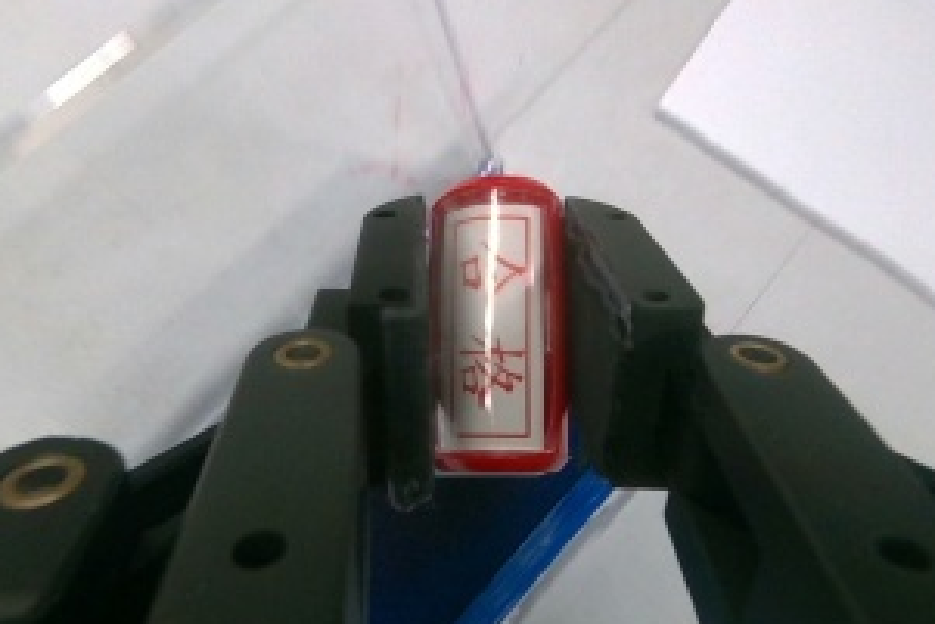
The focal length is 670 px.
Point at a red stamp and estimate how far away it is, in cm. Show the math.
Pixel: (495, 327)
Edges: (498, 175), (498, 473)
Apparent size = 473 - 175 = 298 px
True size ≈ 4.7 cm
Distance from the camera = focal length * true size / apparent size = 670 * 4.7 / 298 = 10.6 cm
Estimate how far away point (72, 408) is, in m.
0.187
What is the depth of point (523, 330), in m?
0.104
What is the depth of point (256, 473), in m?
0.062
